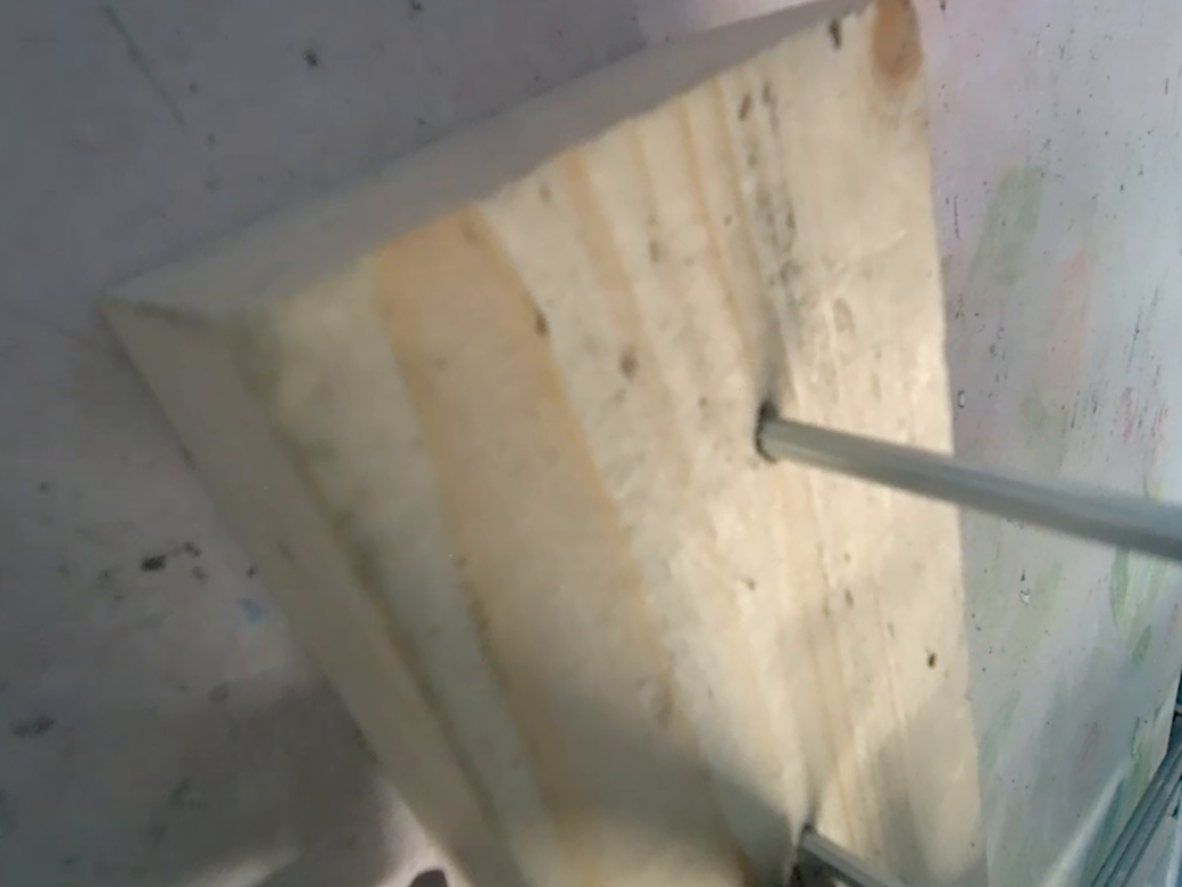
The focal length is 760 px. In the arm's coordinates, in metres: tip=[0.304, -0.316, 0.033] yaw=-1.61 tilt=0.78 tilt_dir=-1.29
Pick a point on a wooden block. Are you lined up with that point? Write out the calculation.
Wooden block: pixel (634, 638)
Going straight down, the gripper lands at: (614, 881)
Offset right in the picture: about -0.010 m, ignoring height (the point only appears right of the landing spot because of the viewpoint)
Offset up in the picture: about 0.039 m
Picture right, in the arm's axes = (cos(yaw), sin(yaw)) = (cos(-1.61), sin(-1.61)) = (-0.039, -0.999)
Picture up, in the arm's axes = (-sin(yaw), cos(yaw)) = (0.999, -0.039)
Move = offset right * picture right + offset up * picture up = -0.010 * (-0.039, -0.999) + 0.039 * (0.999, -0.039) = (0.039, 0.008) m
Target = tip + move = (0.304, -0.316) + (0.039, 0.008) = (0.343, -0.308) m
Distance to move = sqrt(0.039^2 + 0.008^2) = 0.040 m
Lined up (within 0.02 m)? 0.040 >= 0.02, so no
